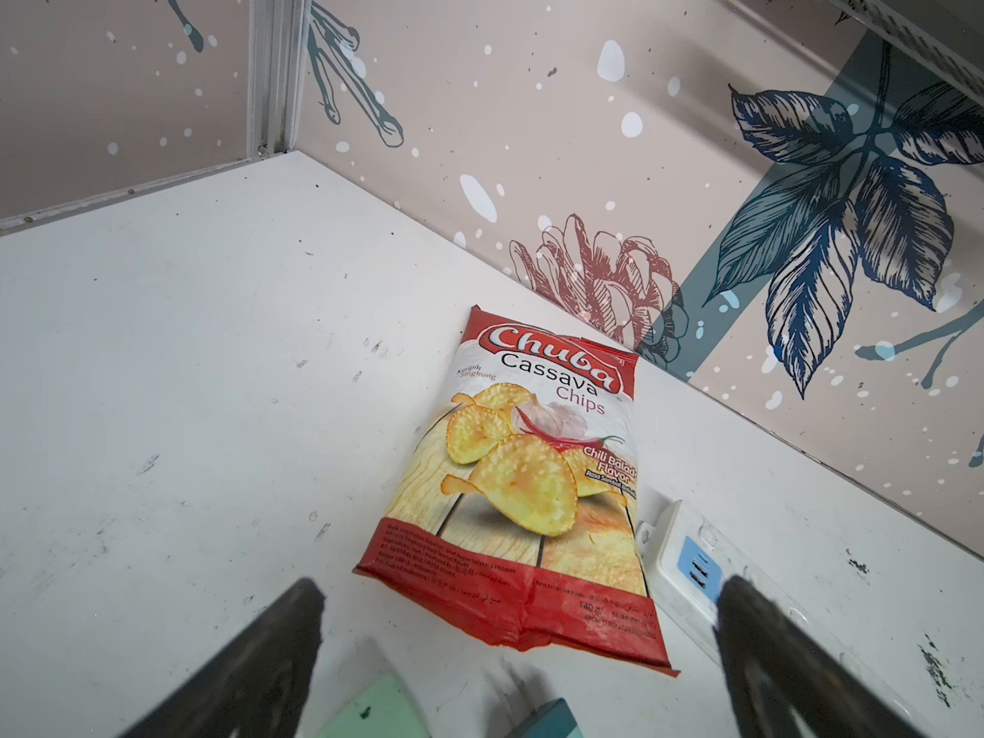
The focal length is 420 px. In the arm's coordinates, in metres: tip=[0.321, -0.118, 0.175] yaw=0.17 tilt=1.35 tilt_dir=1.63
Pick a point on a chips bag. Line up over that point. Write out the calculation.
Chips bag: at (523, 472)
Spot straight below the gripper: (369, 728)
Error right in the picture ~ 0.065 m
Error up in the picture ~ 0.124 m
Picture right, in the arm's axes = (cos(yaw), sin(yaw)) = (cos(0.17), sin(0.17)) = (0.986, 0.169)
Picture up, in the arm's axes = (-sin(yaw), cos(yaw)) = (-0.169, 0.986)
Move = error right * picture right + error up * picture up = 0.065 * (0.986, 0.169) + 0.124 * (-0.169, 0.986) = (0.043, 0.133) m
Goal = tip + move = (0.321, -0.118) + (0.043, 0.133) = (0.364, 0.015) m
Distance to move = sqrt(0.043**2 + 0.133**2) = 0.140 m
Lined up before moving (within 0.02 m)? 0.140 >= 0.02, so no
